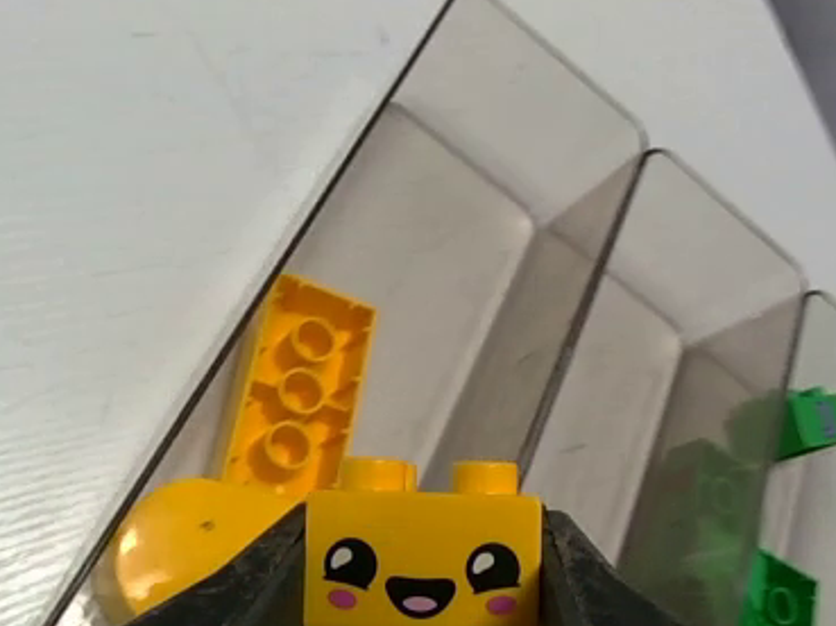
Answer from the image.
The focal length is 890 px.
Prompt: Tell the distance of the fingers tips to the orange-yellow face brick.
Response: Roughly 2.7 cm

